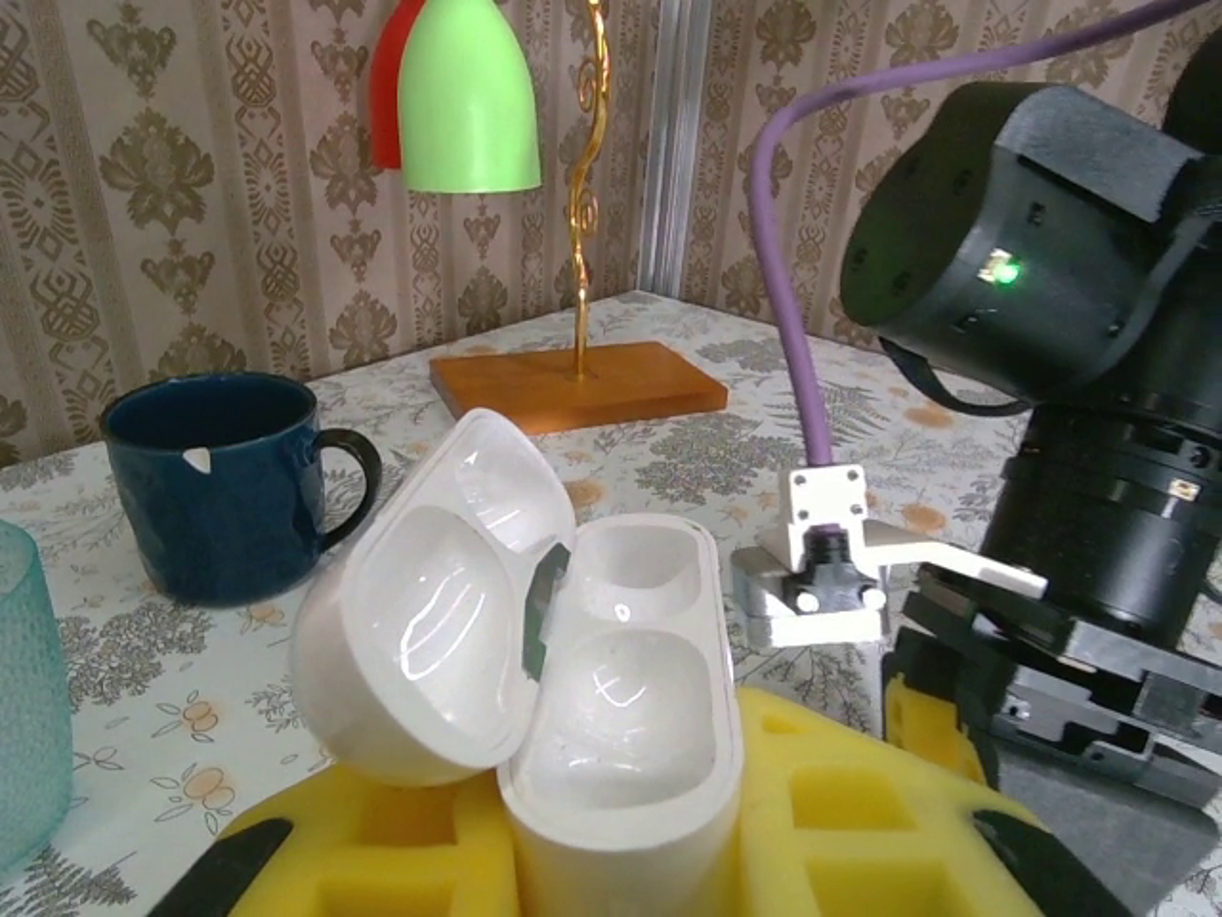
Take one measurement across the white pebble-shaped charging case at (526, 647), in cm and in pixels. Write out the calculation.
True span ≈ 3.8 cm
Endpoints: (366, 526), (736, 807)
Apparent span = √((736 − 366)² + (807 − 526)²) = 465 px
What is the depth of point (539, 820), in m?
0.06
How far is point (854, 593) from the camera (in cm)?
20.2
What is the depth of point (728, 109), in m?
0.84
